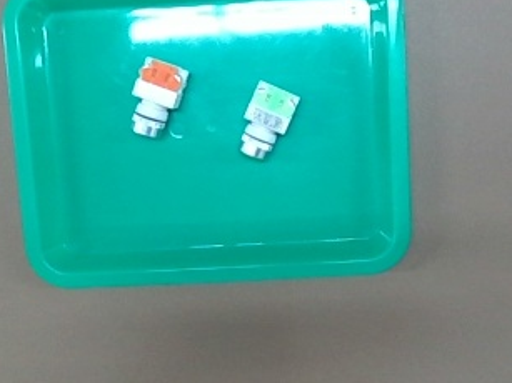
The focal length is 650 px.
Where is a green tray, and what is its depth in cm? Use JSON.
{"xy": [212, 253], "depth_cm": 57.3}
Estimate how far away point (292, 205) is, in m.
0.575
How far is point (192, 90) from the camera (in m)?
0.565
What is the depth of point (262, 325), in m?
0.590
